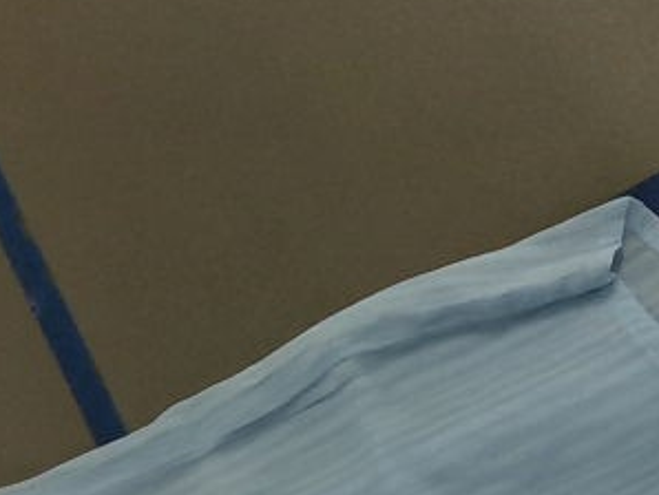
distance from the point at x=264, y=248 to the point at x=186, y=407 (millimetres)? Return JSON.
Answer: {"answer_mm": 49}
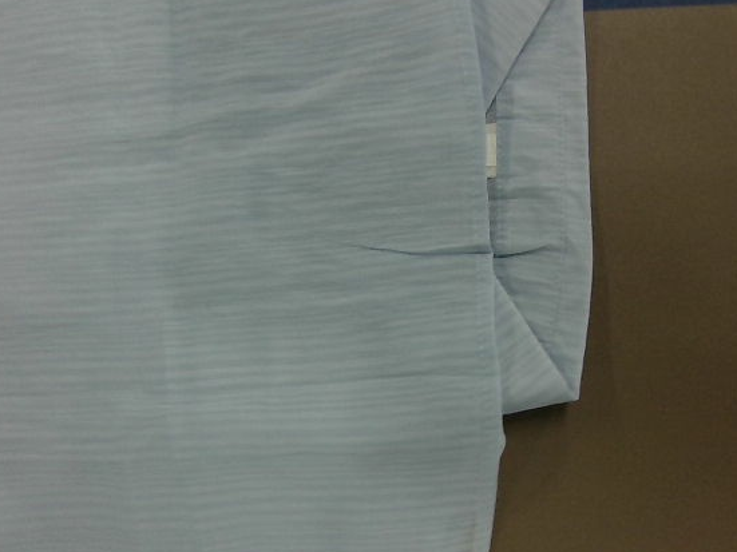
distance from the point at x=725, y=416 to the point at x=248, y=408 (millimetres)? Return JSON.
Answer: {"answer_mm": 208}
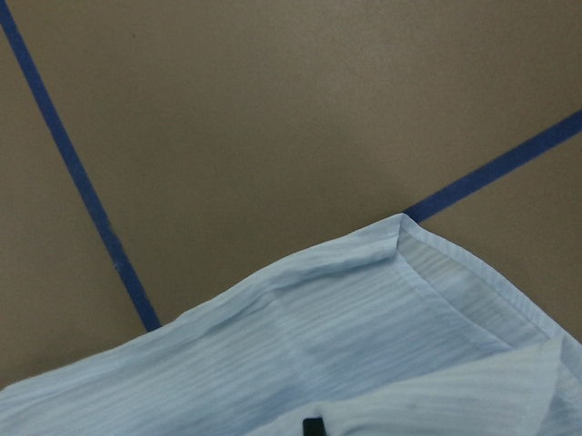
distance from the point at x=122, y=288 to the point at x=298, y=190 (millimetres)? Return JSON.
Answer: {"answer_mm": 120}
